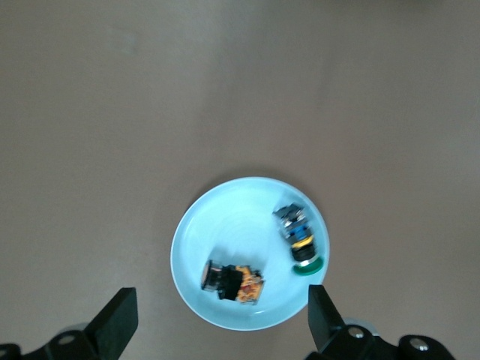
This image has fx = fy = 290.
Where along the depth axis is the blue plate seen at (229, 228), counting from the camera in centimetres? Tell me briefly.
Around 34.5 cm.
